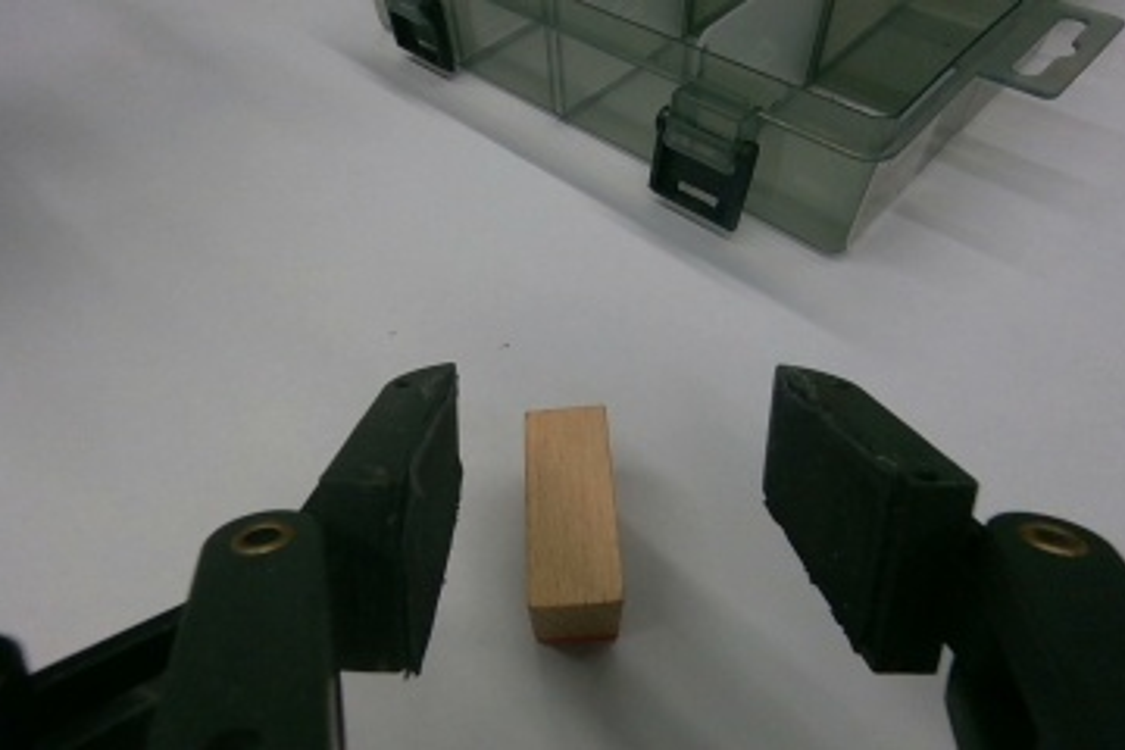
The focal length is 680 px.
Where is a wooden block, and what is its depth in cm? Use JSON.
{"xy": [576, 570], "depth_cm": 10.5}
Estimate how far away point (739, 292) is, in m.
0.168
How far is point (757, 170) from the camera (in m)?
0.166
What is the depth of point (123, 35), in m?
0.264
